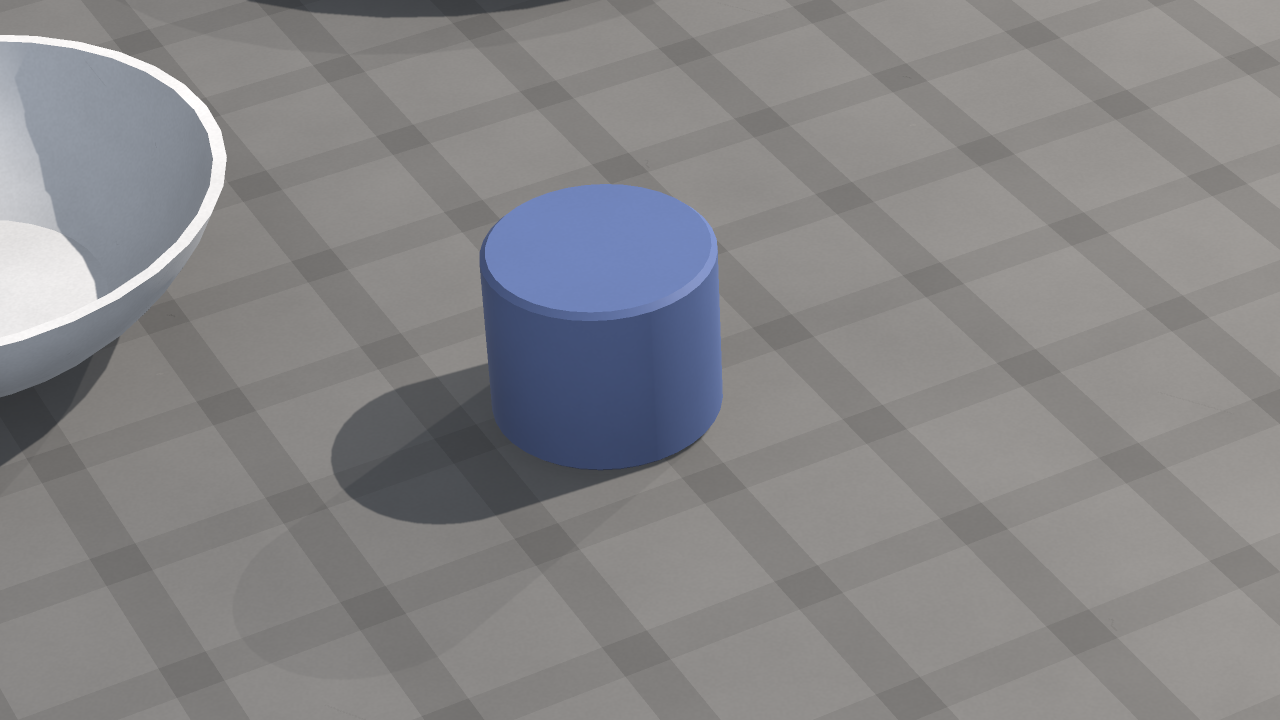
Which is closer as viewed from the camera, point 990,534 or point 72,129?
point 990,534

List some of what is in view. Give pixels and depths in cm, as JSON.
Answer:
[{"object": "cylinder", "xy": [602, 326], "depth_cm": 65.7}]

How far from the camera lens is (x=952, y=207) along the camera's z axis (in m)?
0.754

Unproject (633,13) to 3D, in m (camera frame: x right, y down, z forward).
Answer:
(-0.002, -0.087, 0.830)

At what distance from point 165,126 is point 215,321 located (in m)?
0.048

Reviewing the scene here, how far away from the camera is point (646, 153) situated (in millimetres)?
778

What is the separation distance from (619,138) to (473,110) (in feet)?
0.126

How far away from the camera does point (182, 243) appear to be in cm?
69.1

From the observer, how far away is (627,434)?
2.212ft

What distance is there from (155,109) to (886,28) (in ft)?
0.617

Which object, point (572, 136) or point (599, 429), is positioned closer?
point (599, 429)

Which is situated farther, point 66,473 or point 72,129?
point 72,129

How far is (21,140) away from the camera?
2.503 feet

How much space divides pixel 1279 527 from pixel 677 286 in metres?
0.130

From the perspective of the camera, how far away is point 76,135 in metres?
0.759

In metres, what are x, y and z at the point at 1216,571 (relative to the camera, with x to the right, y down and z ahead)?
(0.113, 0.042, 0.646)

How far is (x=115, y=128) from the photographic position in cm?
75.4

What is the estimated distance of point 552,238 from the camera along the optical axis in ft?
2.227
